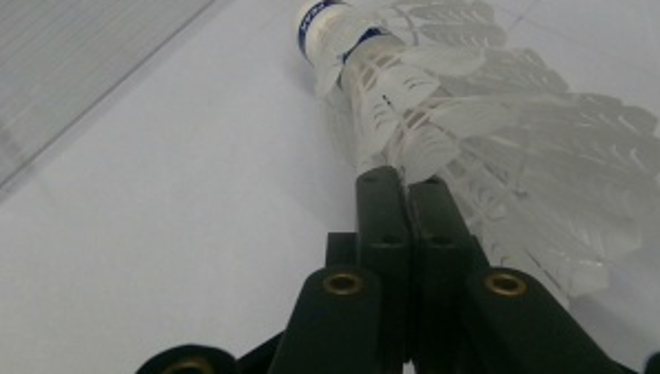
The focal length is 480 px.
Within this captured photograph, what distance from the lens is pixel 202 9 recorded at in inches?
9.16

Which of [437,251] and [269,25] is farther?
[269,25]

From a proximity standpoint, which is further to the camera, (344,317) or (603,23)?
(603,23)

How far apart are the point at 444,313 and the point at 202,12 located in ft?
0.661

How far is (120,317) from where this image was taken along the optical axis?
0.169 meters

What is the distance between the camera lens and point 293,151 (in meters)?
0.181

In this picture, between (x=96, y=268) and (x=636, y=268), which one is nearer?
(x=636, y=268)

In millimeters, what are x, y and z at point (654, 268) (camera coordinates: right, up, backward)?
(91, -23, -128)

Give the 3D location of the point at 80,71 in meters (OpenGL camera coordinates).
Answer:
(-0.117, 0.054, -0.235)

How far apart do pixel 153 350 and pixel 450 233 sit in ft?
0.393

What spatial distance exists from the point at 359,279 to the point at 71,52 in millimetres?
229

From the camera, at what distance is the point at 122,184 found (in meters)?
0.197

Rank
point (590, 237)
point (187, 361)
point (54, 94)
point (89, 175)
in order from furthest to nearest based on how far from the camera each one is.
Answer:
point (54, 94) > point (89, 175) > point (590, 237) > point (187, 361)

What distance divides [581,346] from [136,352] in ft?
0.477

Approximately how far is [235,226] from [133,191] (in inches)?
1.96

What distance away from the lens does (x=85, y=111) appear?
222 mm

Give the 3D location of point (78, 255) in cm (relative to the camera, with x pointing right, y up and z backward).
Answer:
(-9.5, -2.6, -18.6)

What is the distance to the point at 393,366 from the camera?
83 mm

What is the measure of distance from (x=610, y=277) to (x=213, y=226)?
0.127 metres

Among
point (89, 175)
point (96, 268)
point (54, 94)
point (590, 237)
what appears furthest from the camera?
point (54, 94)

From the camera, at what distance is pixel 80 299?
17.7cm

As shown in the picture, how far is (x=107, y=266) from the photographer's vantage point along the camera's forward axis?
0.593 feet

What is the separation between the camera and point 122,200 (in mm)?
193
